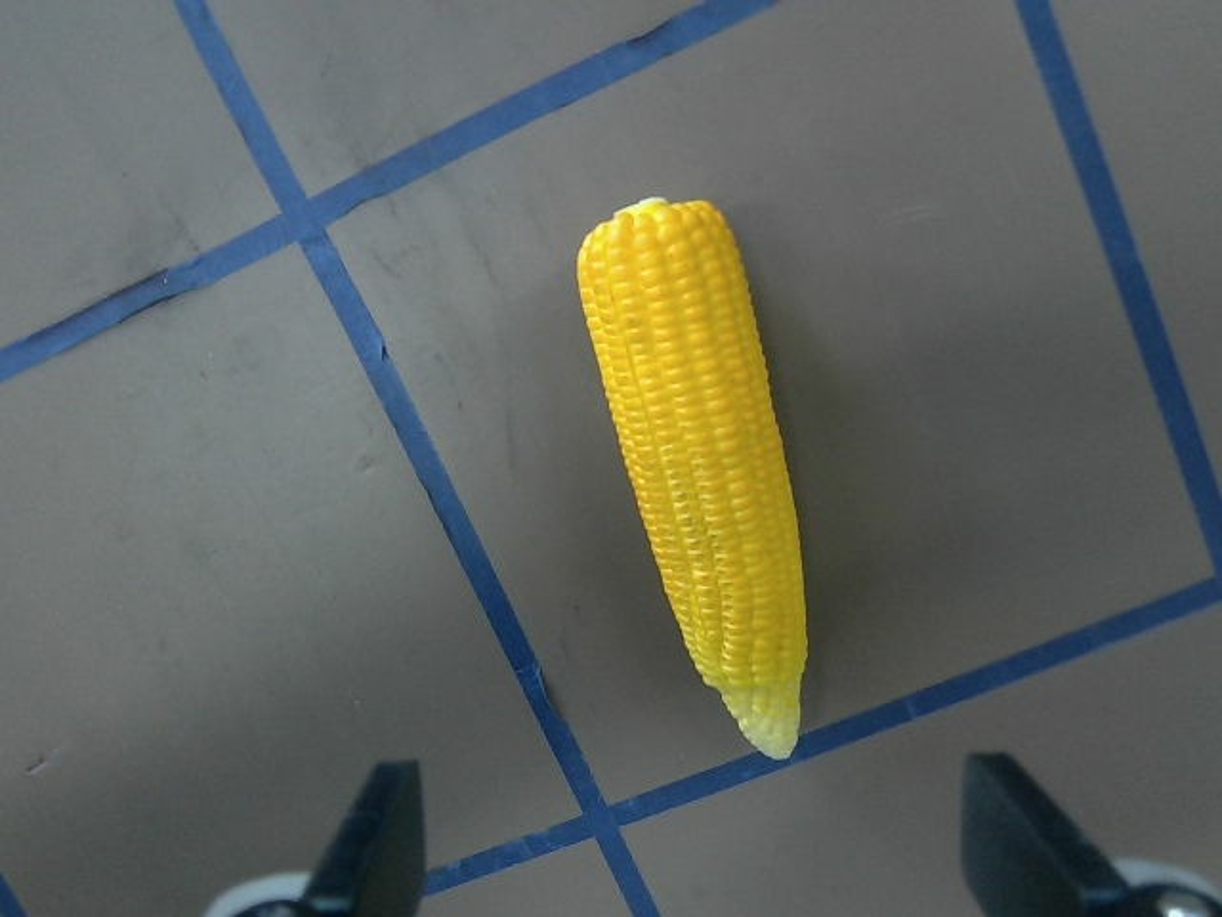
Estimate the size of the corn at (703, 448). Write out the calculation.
True size ≈ 18.4 cm
Edge pixels: (641, 200), (780, 756)
Size in the image = √((780 - 641)² + (756 - 200)²) = 573 px
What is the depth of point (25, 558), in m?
0.32
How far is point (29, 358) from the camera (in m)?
0.31
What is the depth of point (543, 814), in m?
0.33
